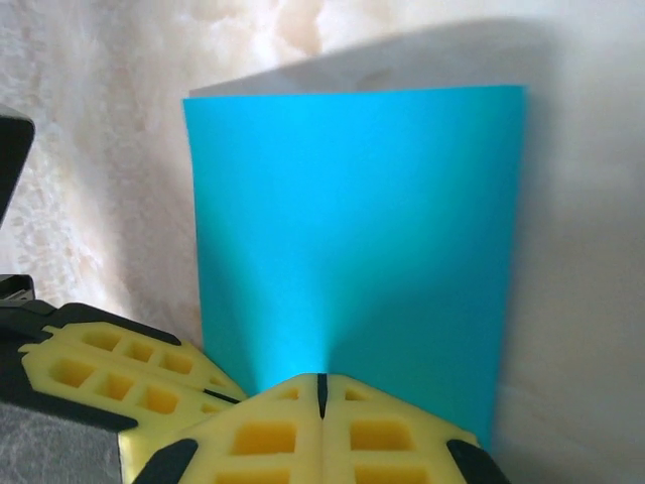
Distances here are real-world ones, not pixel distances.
The point at x=295, y=120 and the point at x=59, y=51 sit about 0.172 m from each other.
Taking depth into account, the point at x=23, y=416 and the point at x=329, y=156 are 0.088 m apart.
Ranking the point at x=329, y=156 and the point at x=29, y=349 by depth, the farther comes out as the point at x=29, y=349.
The point at x=295, y=120 is at a depth of 0.083 m.
Measured from the camera, the point at x=59, y=51 is 0.188 m away.
